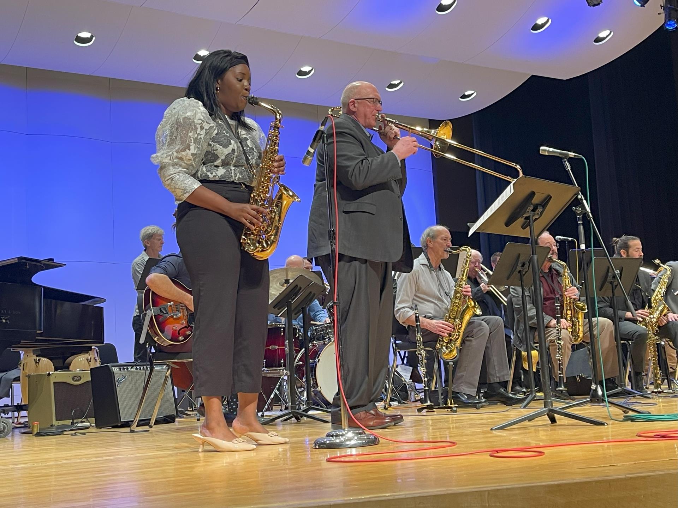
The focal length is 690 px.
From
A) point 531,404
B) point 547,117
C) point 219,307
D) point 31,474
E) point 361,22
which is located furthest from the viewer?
point 547,117

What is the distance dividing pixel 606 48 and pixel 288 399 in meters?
5.34

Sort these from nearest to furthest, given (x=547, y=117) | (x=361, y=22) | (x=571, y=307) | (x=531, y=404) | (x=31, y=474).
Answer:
(x=31, y=474) → (x=531, y=404) → (x=571, y=307) → (x=361, y=22) → (x=547, y=117)

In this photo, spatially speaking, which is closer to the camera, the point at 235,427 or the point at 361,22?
the point at 235,427

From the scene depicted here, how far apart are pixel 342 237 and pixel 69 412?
122 inches

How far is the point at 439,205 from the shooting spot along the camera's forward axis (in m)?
10.1

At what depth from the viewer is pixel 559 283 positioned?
19.2 ft

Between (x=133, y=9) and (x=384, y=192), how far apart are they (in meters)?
4.55

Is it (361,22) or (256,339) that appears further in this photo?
(361,22)

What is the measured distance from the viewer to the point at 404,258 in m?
3.43

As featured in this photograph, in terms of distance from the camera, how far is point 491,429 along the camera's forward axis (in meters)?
2.82

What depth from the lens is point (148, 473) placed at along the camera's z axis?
6.57 feet

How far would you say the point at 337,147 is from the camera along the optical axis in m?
3.17

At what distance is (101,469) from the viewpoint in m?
2.21

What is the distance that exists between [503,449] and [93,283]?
681cm

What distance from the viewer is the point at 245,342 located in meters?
2.73

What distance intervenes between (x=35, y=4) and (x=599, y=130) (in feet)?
24.1

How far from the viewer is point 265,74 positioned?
7902mm

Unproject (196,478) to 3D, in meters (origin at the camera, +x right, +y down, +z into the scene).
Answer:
(-0.37, 0.59, 1.81)

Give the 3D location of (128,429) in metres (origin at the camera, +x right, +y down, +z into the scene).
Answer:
(-1.37, 1.15, 4.52)

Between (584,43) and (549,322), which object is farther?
(584,43)

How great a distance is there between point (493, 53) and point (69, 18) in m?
4.43

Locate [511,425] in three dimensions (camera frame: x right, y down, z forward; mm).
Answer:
(713, 710, 2867)
